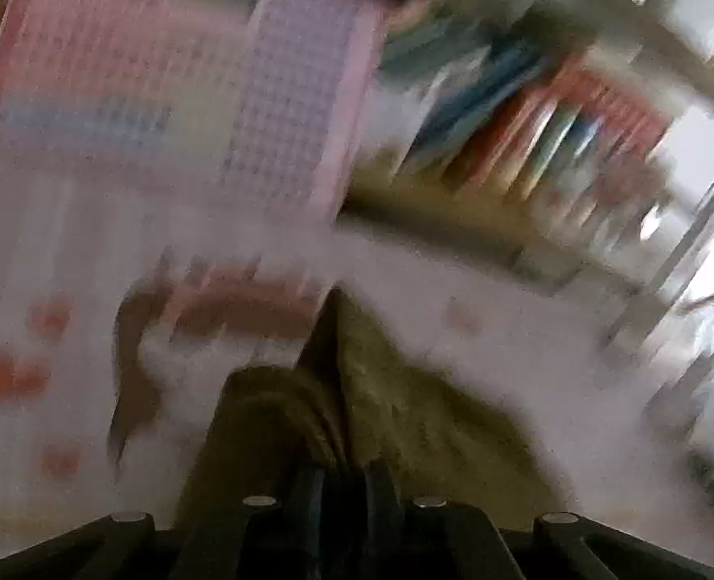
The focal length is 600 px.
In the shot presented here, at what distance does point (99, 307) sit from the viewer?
313 mm

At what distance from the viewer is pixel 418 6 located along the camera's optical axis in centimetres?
54.4

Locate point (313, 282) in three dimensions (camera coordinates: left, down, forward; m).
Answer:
(0.032, -0.006, 0.438)

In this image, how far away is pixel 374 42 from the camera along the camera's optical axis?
51.2 centimetres

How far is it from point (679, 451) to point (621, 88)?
42.9cm

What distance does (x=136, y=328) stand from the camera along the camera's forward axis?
0.31 metres

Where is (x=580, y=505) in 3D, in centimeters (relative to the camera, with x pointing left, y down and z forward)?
(-15.1, 14.3, 36.3)

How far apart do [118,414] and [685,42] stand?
2.078 feet

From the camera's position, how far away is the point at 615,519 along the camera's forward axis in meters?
0.37

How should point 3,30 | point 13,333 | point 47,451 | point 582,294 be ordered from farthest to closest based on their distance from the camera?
point 582,294
point 3,30
point 13,333
point 47,451

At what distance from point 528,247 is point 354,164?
233 mm

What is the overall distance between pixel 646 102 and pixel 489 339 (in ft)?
1.38

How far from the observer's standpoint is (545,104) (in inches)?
25.95

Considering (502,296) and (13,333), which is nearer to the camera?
(13,333)

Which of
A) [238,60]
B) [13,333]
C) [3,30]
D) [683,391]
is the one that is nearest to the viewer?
[13,333]

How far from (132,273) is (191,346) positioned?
6.8 centimetres

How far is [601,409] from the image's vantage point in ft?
1.61

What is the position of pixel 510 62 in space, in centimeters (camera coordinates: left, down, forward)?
(-16.6, -24.8, 60.1)

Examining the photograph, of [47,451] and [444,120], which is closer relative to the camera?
[47,451]

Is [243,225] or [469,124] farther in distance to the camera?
[469,124]

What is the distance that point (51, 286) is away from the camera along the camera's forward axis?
306mm

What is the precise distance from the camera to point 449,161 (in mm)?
665

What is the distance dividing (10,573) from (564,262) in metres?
0.70
